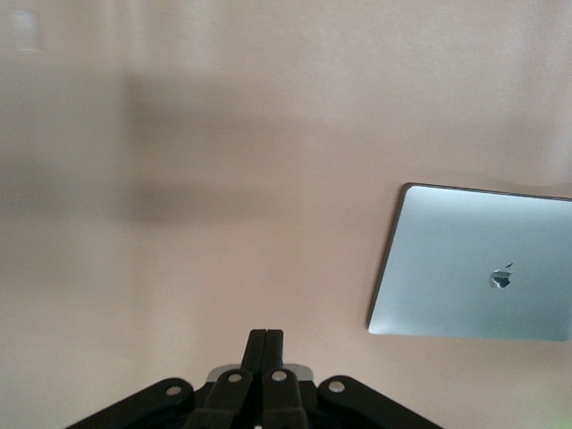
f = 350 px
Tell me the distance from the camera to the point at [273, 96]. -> Roughly 336 mm
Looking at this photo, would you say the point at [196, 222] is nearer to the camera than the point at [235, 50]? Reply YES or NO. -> NO
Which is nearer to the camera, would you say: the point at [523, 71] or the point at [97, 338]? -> The point at [523, 71]
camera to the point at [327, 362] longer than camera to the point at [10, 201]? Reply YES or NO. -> YES
